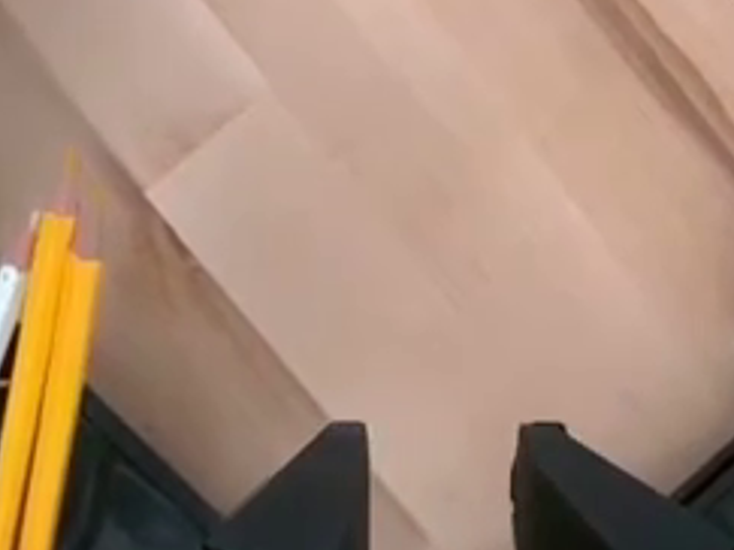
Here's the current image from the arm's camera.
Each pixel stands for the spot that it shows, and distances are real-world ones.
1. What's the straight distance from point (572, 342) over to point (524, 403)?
2.2 cm.
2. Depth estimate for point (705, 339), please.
28.6 cm.
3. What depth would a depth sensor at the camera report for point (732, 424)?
28.7 cm.
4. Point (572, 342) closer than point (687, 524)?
No.
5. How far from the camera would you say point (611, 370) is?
28.3 cm.
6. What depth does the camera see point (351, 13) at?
27.4 cm.
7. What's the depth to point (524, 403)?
28.0 cm.
